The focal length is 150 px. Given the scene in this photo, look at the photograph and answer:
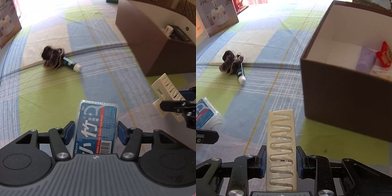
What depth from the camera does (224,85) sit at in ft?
1.02

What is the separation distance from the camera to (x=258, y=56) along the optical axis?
0.36m

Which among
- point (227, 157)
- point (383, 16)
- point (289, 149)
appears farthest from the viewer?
point (383, 16)

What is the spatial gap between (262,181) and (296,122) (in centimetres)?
10.4

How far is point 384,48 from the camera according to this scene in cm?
29.7

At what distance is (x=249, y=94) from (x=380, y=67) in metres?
0.28

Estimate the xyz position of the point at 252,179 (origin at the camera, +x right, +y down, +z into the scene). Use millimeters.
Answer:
(-54, 110, 180)

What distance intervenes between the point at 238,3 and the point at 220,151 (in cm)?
61.9

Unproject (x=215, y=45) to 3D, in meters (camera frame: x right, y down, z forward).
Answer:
(-0.247, -0.176, 0.430)

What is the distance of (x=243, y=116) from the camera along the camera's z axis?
25.6 centimetres

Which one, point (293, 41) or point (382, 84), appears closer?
point (382, 84)

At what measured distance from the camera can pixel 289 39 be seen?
0.39 meters

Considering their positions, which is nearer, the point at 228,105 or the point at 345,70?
the point at 345,70

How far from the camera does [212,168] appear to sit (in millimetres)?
70

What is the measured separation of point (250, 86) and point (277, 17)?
1.099ft

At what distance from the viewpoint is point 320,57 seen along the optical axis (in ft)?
0.80

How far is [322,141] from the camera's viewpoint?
21.6 cm

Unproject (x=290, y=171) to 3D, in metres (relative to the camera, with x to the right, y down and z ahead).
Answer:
(-0.002, 0.053, 0.102)

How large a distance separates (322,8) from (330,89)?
0.50 m

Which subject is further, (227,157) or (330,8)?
(330,8)

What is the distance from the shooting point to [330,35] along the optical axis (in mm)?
299

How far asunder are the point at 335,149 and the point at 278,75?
0.18m

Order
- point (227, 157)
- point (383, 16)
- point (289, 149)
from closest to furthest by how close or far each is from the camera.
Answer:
point (289, 149) < point (227, 157) < point (383, 16)
